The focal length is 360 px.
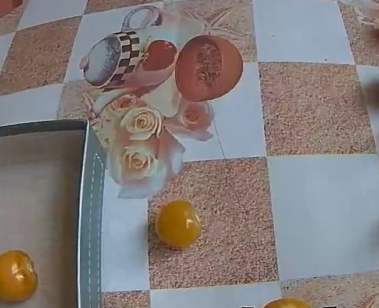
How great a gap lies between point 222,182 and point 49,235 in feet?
0.321

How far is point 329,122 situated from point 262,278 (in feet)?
0.317

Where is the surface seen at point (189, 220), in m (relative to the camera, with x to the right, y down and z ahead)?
(0.000, 0.030, 0.162)

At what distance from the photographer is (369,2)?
0.239 m

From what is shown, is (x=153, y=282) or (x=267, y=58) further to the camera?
(x=267, y=58)

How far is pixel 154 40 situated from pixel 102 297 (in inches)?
6.35

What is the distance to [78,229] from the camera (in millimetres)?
147

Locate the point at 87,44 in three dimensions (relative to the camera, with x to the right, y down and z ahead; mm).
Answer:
(-76, -80, 244)

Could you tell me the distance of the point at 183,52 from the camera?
0.228 meters

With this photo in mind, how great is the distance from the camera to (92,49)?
0.241 m

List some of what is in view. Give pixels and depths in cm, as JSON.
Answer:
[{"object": "white tray", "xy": [90, 201], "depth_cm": 16.7}]

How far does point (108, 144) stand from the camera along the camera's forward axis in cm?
20.5

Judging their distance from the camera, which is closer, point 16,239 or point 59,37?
point 16,239

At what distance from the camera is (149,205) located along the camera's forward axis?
185 millimetres

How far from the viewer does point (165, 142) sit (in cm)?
20.1

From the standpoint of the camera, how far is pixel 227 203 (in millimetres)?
181

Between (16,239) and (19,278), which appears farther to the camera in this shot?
(16,239)

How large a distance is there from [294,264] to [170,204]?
0.220ft
